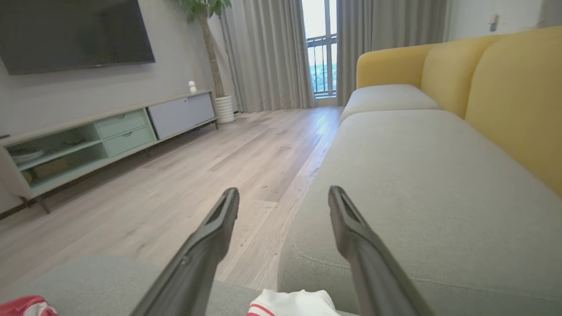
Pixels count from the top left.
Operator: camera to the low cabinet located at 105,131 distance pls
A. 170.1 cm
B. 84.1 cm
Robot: A. 170.1 cm
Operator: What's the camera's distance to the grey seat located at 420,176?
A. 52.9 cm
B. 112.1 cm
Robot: A. 52.9 cm
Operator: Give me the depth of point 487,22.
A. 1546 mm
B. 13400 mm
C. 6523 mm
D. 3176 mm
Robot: A. 1546 mm
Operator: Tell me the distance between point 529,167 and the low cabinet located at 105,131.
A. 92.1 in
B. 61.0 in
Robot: A. 92.1 in
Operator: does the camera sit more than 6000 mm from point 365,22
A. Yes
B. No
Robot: B. No
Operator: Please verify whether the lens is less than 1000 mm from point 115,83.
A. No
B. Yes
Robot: A. No
